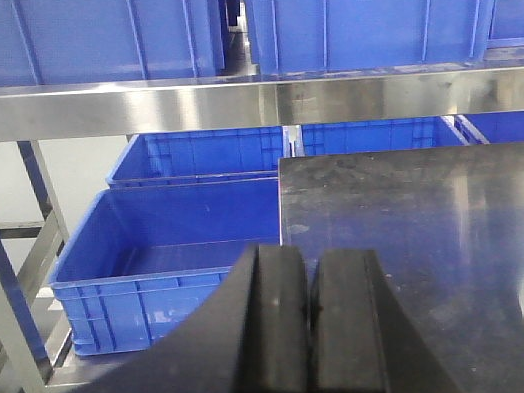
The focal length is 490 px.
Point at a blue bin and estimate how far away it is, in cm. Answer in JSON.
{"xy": [335, 11], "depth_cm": 62.9}
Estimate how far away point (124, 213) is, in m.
1.157
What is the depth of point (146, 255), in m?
1.185
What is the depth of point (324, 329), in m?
0.085
